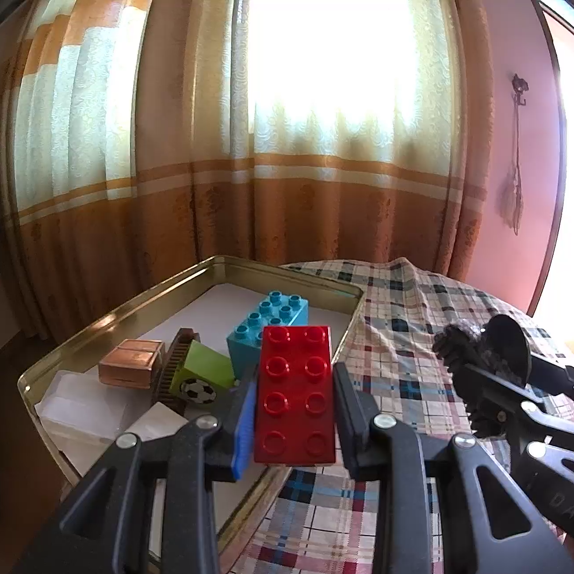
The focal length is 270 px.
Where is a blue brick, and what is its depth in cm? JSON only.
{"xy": [276, 310], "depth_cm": 19.2}
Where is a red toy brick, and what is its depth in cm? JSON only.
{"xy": [293, 402], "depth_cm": 10.0}
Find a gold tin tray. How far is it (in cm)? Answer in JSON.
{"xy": [163, 300], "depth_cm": 27.0}
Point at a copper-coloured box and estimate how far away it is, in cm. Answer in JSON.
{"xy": [134, 364], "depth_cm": 16.3}
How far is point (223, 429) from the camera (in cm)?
7.5
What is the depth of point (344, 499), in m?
0.137
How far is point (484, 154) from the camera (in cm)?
47.1
